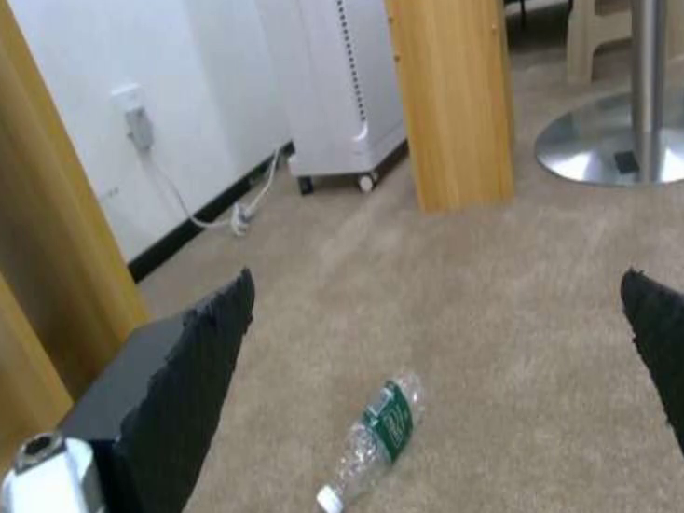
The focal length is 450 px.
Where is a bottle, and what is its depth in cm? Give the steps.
Location: (379, 436)
Opposite edges: (349, 431), (393, 461)
Span in pixels = √((393 - 349)² + (461 - 431)²) = 53 px
Real span ≈ 6.7 cm
Distance from the camera = focal length × real span / span in pixels = 450 × 6.7 / 53 = 56.9 cm
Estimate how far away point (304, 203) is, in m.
1.43
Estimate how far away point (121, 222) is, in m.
1.28
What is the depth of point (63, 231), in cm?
59.8
